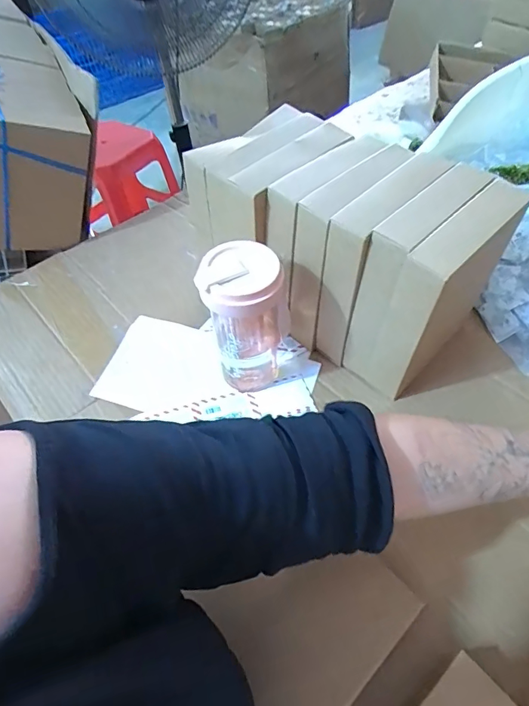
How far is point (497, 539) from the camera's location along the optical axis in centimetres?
42.5

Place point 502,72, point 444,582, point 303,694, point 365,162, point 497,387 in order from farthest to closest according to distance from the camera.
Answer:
point 502,72 > point 497,387 > point 365,162 > point 444,582 > point 303,694

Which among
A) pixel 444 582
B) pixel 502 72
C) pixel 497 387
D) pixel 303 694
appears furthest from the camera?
pixel 502 72

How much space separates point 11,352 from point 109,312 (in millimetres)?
142

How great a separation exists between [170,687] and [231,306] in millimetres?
286

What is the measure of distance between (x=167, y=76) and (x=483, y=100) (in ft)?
2.857

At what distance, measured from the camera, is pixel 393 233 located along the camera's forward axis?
40.1 centimetres

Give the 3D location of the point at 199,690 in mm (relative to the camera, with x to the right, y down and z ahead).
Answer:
(-34, 176, 230)

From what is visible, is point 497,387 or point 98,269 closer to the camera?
point 497,387

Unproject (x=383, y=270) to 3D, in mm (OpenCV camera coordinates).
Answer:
(112, -78, 416)

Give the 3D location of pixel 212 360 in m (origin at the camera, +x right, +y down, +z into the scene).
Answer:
(-0.072, 0.010, 0.619)

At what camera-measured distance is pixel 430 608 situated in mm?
389

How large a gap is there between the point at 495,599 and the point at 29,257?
0.772 meters

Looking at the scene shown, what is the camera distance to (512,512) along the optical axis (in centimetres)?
43.9

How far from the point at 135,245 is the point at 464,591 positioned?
2.084 ft

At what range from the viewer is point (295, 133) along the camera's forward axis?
509 millimetres

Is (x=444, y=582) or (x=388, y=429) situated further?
(x=444, y=582)

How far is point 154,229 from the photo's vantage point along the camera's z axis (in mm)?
736

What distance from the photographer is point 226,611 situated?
334 millimetres

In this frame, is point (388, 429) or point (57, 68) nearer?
point (388, 429)

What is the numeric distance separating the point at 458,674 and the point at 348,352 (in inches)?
12.49

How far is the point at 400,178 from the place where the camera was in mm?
455

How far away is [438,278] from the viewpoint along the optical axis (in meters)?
0.372
